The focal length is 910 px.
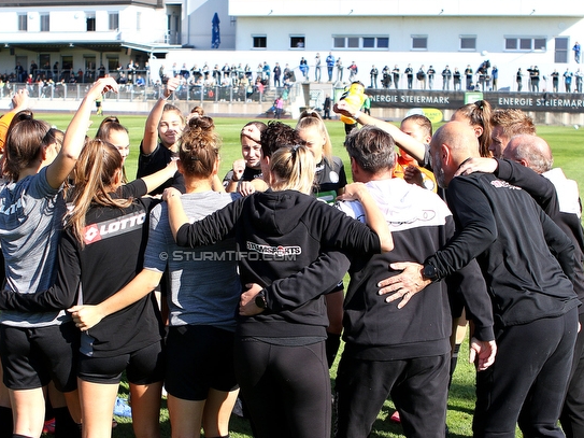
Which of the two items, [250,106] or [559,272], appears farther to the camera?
[250,106]

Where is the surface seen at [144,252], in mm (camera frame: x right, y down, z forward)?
(-691, 156, 4221)

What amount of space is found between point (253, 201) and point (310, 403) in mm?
893

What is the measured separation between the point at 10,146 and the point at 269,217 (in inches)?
53.9

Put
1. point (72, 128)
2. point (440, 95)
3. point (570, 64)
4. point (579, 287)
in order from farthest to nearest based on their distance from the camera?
point (570, 64), point (440, 95), point (579, 287), point (72, 128)

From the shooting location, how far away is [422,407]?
4.07m

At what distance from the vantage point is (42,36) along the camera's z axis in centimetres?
6786

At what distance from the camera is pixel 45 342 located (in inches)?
163

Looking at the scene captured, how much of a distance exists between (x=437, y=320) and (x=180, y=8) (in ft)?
234

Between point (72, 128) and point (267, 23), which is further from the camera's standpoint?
point (267, 23)

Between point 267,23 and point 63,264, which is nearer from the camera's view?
point 63,264

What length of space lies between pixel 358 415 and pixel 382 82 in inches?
2043

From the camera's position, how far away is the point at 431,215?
4116 mm

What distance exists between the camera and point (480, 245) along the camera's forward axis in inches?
161

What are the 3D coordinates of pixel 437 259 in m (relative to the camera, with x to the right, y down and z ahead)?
(0.63, 0.18, 4.01)

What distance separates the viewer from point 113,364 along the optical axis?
411 cm

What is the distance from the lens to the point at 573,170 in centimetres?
2246

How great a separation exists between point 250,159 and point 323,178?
57 cm

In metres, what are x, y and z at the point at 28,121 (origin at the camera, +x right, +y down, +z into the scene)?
(-1.28, -0.48, 4.37)

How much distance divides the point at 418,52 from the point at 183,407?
60.5 m

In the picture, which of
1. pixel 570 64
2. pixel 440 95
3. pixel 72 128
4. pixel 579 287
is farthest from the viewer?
pixel 570 64

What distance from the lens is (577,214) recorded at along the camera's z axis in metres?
4.93

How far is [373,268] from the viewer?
13.1 ft
